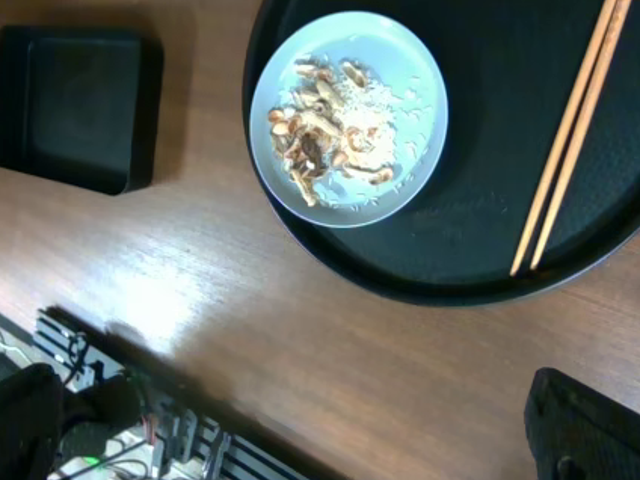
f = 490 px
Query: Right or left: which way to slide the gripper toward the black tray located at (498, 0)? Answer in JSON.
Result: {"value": "right"}
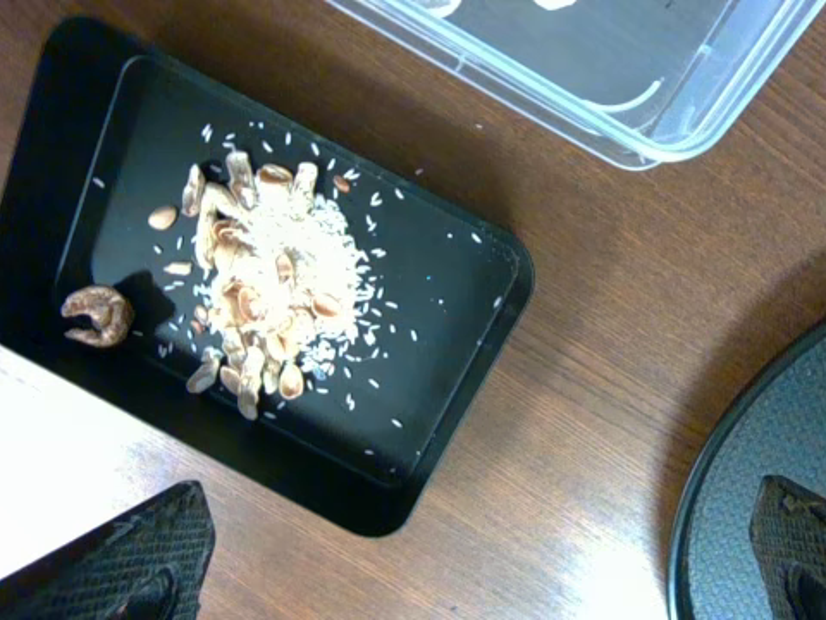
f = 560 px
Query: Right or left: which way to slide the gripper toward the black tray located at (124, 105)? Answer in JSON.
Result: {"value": "left"}
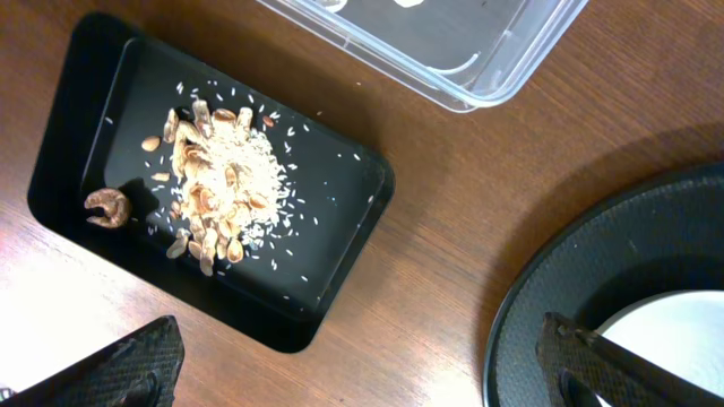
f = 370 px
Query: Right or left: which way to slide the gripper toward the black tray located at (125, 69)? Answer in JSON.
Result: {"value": "left"}
